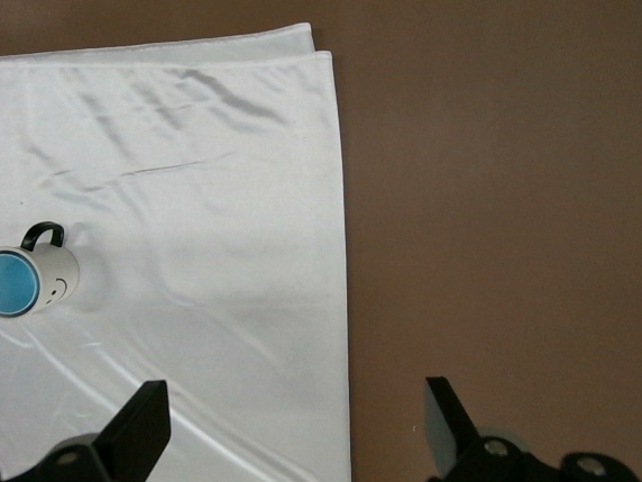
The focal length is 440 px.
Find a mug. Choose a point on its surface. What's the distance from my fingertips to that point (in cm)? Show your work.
Where the fingertips would meet: at (298, 384), depth ≈ 16.4 cm
Mug: at (21, 280), depth ≈ 53.3 cm
Ahead = object depth − fingertip depth = 53.3 − 16.4 = 36.9 cm
Right of the fingertips ≈ -36.7 cm
Down from the fingertips ≈ 0.7 cm
Total distance = √(ahead² + right² + down²) = √(36.9² + (-36.7)² + 0.7²) = 52.0 cm
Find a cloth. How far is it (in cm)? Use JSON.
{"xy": [183, 162], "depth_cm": 60.0}
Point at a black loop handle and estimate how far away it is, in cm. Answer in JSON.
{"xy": [36, 230], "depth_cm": 56.8}
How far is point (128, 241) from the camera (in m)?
0.614
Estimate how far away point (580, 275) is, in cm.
59.0
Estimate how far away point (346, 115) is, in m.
0.586
